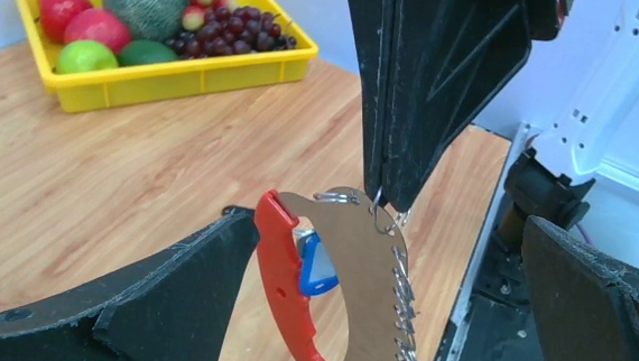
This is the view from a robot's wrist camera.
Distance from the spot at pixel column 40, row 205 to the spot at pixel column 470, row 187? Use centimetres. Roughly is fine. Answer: Approx. 52 centimetres
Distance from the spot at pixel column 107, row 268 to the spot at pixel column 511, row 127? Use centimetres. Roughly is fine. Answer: Approx. 67 centimetres
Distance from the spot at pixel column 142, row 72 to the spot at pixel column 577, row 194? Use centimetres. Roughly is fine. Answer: Approx. 54 centimetres
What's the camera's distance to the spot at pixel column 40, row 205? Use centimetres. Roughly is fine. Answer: Approx. 55 centimetres
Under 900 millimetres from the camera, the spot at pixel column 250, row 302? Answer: Yes
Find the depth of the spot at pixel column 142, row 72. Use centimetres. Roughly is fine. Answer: Approx. 65 centimetres
